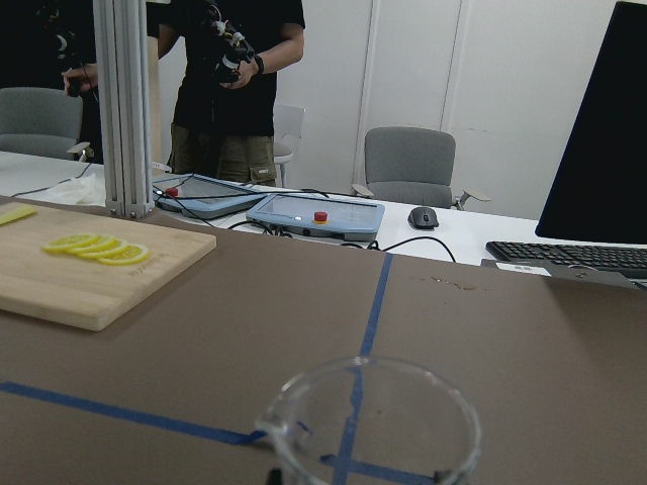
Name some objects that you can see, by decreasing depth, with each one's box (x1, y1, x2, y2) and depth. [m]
gray office chair: [353, 126, 490, 210], 2.159 m
black computer mouse: [408, 206, 439, 230], 1.140 m
black keyboard: [486, 241, 647, 279], 0.954 m
black monitor: [536, 2, 647, 245], 0.658 m
yellow knife: [0, 204, 36, 225], 0.638 m
yellow lemon slice: [76, 237, 129, 260], 0.546 m
yellow lemon slice: [66, 234, 119, 255], 0.544 m
yellow lemon slice: [97, 244, 150, 266], 0.540 m
yellow lemon slice: [41, 233, 99, 253], 0.534 m
wooden cutting board: [0, 206, 216, 330], 0.452 m

